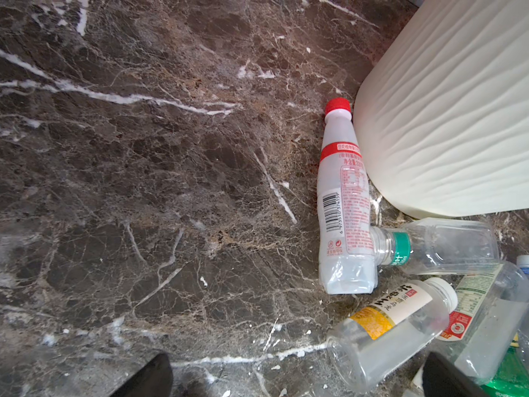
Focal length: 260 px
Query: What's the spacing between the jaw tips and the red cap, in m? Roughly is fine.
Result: It's 0.27 metres.
